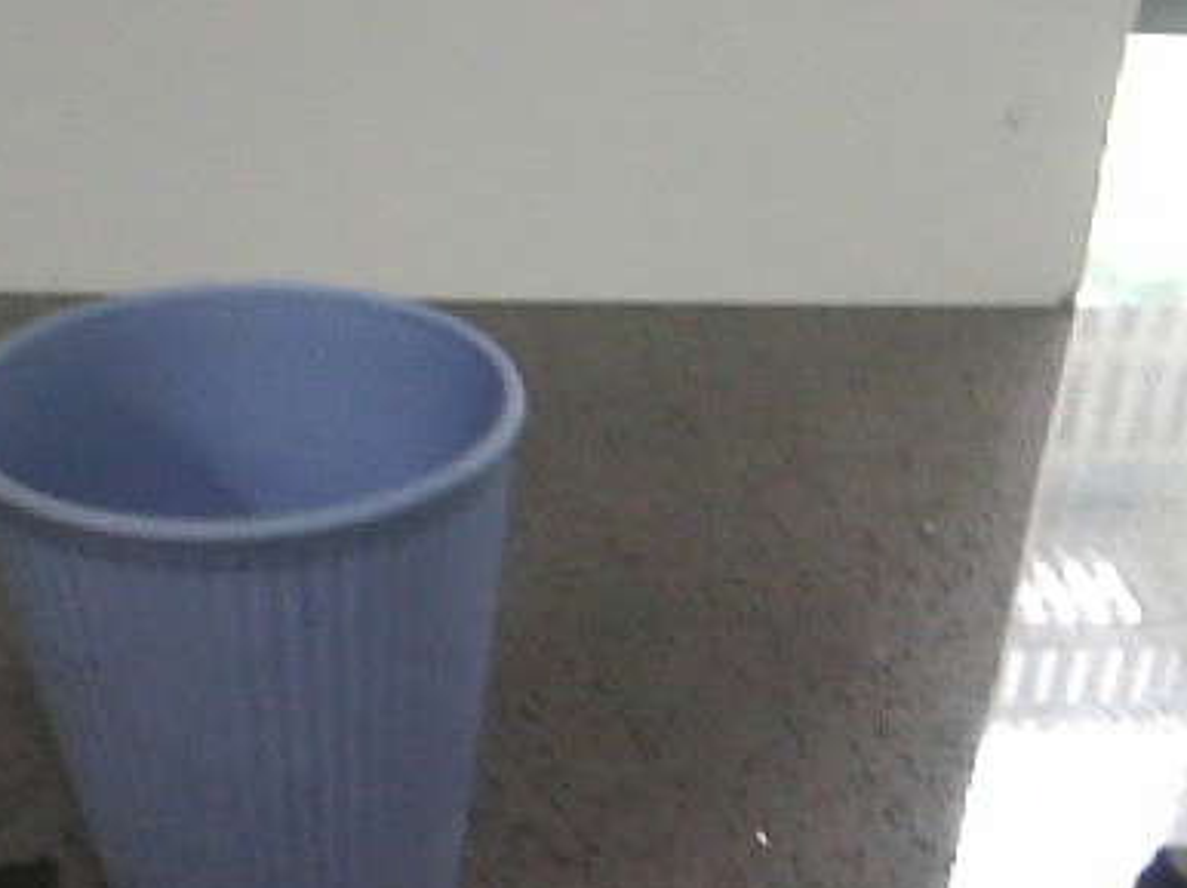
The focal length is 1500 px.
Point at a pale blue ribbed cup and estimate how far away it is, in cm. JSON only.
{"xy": [241, 480], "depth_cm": 26.9}
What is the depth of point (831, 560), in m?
0.403
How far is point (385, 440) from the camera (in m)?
0.262
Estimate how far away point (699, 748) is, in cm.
33.1
